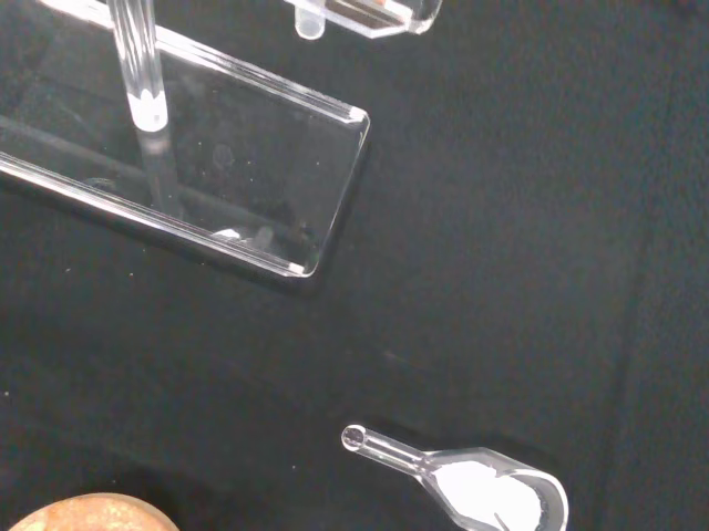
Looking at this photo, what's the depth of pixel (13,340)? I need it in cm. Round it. Approx. 29 centimetres
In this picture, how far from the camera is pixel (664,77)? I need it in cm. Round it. Approx. 41 centimetres
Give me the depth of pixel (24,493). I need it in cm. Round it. Approx. 28 centimetres
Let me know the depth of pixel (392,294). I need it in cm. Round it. Approx. 33 centimetres
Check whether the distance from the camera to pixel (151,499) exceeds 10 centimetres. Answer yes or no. Yes
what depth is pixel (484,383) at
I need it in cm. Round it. Approx. 33 centimetres
